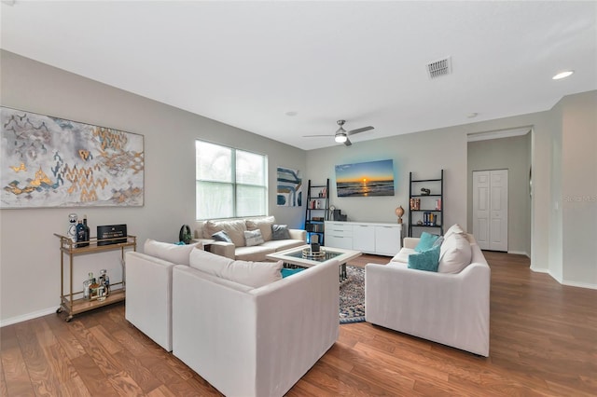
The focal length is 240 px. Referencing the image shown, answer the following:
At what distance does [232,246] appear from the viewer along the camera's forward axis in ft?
11.4

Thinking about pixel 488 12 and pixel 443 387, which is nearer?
pixel 443 387

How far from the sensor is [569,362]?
1.83m

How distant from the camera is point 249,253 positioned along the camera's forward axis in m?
3.69

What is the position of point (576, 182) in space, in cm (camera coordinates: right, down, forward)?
(407, -24, 347)

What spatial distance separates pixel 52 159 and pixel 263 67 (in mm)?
2514

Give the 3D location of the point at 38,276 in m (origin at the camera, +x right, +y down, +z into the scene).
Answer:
(-2.78, 0.83, 2.54)

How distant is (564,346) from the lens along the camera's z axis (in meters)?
2.02

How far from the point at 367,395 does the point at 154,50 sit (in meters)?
3.38

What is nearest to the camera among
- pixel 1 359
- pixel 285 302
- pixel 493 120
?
pixel 285 302

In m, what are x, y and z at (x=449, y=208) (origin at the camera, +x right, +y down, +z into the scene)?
(3.10, 0.20, 4.87)

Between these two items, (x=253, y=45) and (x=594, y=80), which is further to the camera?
(x=594, y=80)

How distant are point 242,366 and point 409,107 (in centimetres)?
402

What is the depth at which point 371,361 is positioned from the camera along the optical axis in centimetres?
184

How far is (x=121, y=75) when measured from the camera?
2775mm

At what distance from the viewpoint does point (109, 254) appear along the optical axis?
303cm

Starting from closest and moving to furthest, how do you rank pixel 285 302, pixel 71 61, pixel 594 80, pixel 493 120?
pixel 285 302, pixel 71 61, pixel 594 80, pixel 493 120

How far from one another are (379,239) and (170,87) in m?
4.64

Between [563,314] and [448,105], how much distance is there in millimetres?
3008

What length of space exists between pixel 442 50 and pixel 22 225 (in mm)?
4607

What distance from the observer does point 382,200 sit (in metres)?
5.63

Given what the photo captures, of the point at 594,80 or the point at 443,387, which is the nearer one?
the point at 443,387

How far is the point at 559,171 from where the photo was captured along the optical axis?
364cm
